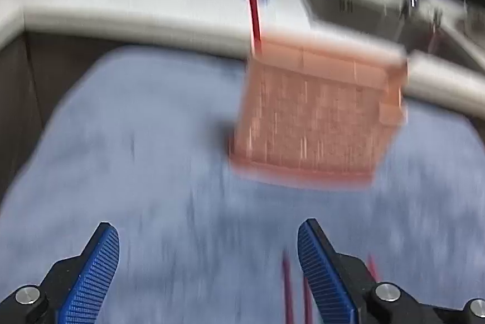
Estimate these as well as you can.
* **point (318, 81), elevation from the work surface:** 12.7 cm.
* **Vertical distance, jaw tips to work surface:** 16.2 cm.
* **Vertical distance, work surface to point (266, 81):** 11.6 cm.
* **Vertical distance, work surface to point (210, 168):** 0.0 cm.
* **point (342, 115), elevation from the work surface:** 9.3 cm.
